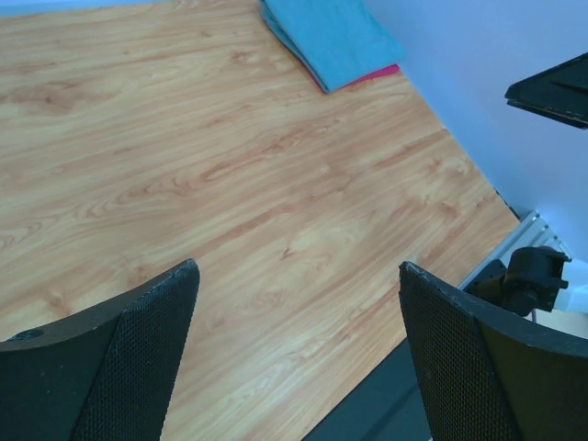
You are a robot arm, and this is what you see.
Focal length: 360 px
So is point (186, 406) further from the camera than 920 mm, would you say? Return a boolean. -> False
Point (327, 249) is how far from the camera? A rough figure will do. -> 551 mm, roughly.
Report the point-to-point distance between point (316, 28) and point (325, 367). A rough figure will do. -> Roughly 618 mm.
